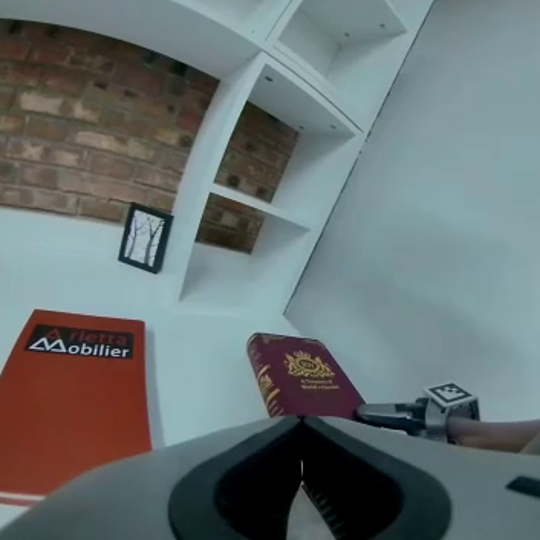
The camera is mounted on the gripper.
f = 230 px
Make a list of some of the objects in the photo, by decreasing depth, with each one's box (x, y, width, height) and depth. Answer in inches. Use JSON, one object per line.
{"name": "white shelf unit", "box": [181, 55, 183, 257], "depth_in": 20.4}
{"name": "black picture frame", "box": [118, 203, 55, 71], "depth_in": 19.1}
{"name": "red book", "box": [246, 333, 118, 86], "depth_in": 14.1}

